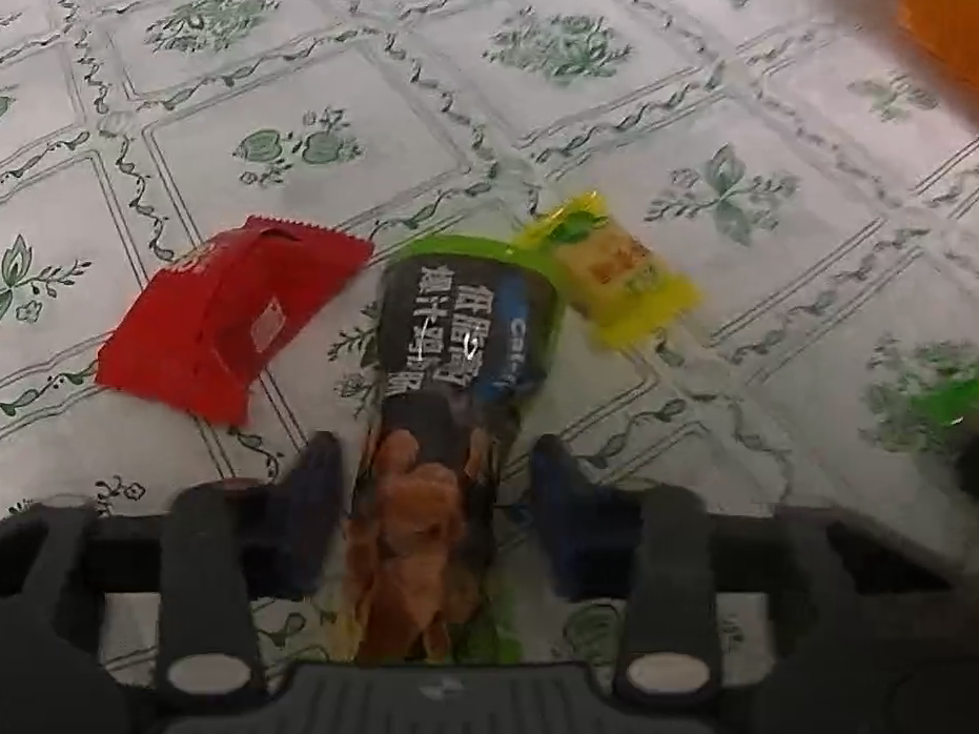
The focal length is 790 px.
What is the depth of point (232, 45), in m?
0.281
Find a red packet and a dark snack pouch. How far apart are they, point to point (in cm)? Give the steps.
Red packet: pixel (210, 322), depth ≈ 17.9 cm
Dark snack pouch: pixel (468, 312), depth ≈ 17.8 cm
Difference in the image plane ≈ 6.0 cm
Depth difference = 17.9 − 17.8 = 0.1 cm
Total distance = √(difference in the image plane² + depth difference²) = √(6.0² + 0.1²) = 6.0 cm
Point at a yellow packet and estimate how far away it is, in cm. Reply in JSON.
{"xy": [619, 284], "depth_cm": 19.8}
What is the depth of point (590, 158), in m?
0.236
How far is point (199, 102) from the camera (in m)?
0.260
